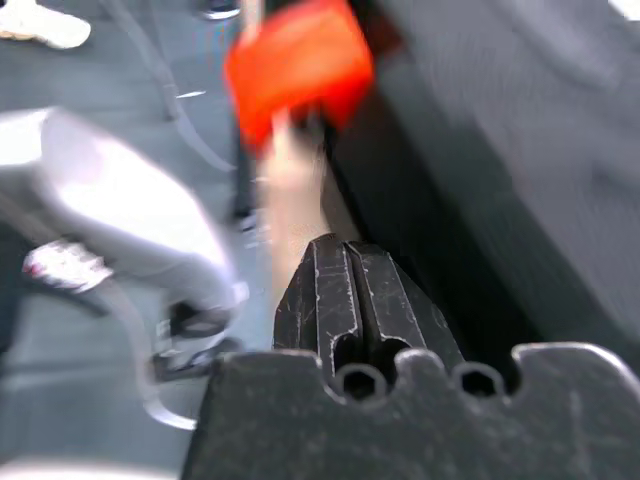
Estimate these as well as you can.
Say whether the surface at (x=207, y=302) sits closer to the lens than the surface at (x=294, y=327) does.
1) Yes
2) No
2)
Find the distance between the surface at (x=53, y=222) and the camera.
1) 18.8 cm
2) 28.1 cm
2)
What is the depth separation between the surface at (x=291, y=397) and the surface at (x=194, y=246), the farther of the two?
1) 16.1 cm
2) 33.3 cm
2)
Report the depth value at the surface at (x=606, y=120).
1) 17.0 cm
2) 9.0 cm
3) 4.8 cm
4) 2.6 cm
2)
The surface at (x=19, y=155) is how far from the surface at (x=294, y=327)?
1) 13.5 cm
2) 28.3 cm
2)
